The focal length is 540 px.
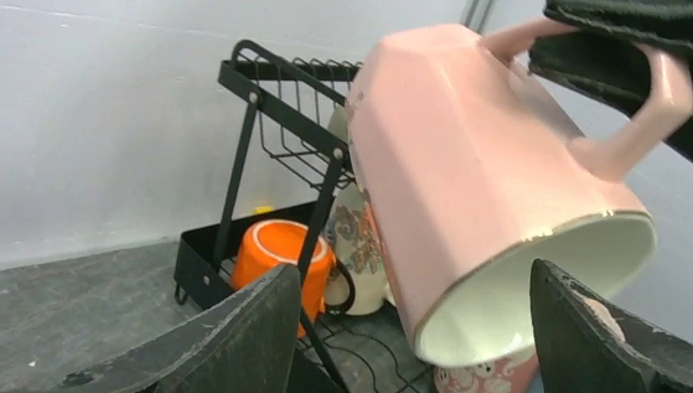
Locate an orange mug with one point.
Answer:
(273, 258)

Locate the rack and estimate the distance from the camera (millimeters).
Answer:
[260,109], 437 millimeters

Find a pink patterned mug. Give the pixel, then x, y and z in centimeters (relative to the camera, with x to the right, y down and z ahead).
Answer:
(495, 386), at (13.3, 16.9, 46.1)

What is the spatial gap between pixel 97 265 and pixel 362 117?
48.1cm

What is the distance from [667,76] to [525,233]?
0.176 ft

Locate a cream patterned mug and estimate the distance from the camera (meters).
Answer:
(365, 258), 0.544 meters

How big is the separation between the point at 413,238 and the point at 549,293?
0.144ft

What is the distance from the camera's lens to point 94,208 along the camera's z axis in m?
0.60

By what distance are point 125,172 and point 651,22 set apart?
568 millimetres

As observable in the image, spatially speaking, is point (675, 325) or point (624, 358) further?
point (675, 325)

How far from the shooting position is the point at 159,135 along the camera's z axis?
0.60 metres

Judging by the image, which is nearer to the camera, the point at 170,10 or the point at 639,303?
the point at 170,10

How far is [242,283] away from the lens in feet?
1.64

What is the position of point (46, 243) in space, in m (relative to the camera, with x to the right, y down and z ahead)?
(-0.298, 0.048, 0.582)

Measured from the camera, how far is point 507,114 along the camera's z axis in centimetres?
15.5

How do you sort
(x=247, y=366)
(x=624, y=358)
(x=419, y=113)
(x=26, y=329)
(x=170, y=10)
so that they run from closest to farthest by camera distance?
1. (x=624, y=358)
2. (x=247, y=366)
3. (x=419, y=113)
4. (x=26, y=329)
5. (x=170, y=10)

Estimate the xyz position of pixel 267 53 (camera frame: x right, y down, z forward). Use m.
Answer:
(-0.059, -0.110, 0.428)

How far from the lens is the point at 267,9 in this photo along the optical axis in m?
0.60

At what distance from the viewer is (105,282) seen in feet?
1.85

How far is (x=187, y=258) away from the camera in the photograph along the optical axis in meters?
0.53

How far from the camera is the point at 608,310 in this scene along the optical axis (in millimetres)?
99
